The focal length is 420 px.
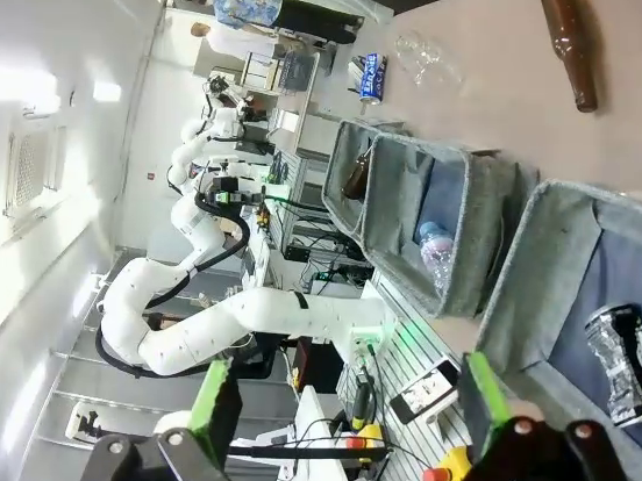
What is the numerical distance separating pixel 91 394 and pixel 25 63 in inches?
109.12

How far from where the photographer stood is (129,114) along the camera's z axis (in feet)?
16.047

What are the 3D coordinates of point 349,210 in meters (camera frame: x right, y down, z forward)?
(0.070, -0.073, 1.027)

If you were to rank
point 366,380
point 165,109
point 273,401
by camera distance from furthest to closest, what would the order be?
point 165,109 → point 273,401 → point 366,380

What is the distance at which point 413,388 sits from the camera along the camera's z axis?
2.559 feet

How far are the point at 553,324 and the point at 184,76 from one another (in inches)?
217.70

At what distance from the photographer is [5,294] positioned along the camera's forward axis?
2.328 metres

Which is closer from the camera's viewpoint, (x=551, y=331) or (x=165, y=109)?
(x=551, y=331)

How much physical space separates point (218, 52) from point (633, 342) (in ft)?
18.260

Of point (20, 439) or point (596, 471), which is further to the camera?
point (20, 439)

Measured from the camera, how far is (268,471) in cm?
297.9

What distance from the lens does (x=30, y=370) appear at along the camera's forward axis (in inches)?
111.74

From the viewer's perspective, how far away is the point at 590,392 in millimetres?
343

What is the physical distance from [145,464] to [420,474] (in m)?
0.886

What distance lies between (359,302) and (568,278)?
741 millimetres

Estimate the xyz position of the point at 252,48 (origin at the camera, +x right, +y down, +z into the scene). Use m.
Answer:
(-0.820, -2.269, 4.564)

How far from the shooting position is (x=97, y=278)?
4.735m

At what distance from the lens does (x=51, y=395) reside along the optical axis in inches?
115.52

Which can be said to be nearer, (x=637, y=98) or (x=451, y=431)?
(x=637, y=98)

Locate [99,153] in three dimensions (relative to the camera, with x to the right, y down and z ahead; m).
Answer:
(-2.410, -0.938, 4.059)

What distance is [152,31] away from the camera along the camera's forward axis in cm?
473.6

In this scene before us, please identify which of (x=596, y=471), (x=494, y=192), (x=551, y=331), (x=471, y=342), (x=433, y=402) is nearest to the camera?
(x=596, y=471)

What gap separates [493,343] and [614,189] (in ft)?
0.701
